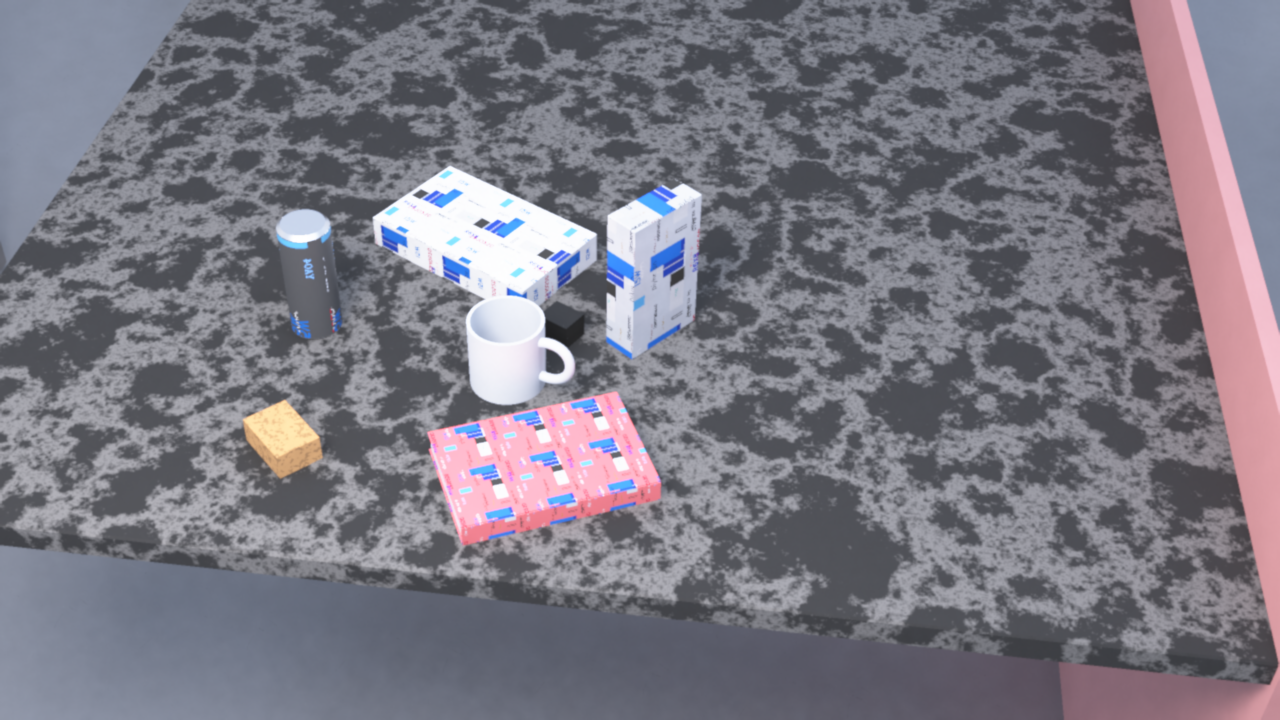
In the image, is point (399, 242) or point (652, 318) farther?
point (399, 242)

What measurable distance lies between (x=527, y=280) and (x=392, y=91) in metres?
0.47

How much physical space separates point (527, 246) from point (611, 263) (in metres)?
0.17

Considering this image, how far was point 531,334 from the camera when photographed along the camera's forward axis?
1.62m

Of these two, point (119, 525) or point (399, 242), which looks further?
point (399, 242)

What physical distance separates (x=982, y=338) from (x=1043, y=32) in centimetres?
67.9

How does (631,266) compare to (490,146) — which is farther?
(490,146)

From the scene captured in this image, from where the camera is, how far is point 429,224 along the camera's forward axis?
1759mm

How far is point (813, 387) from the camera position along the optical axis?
64.01 inches

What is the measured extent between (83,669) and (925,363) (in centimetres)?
131.4

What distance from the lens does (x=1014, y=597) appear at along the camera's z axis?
1.42 m

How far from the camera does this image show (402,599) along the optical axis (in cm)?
237.0

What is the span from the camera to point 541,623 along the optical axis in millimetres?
2342

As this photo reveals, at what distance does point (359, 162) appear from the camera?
1912 millimetres

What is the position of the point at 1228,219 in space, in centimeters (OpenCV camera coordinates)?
(61.1, -14.6, 165.8)

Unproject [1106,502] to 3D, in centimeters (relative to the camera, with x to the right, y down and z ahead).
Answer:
(44.2, 13.5, 151.2)

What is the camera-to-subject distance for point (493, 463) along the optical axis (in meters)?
1.50
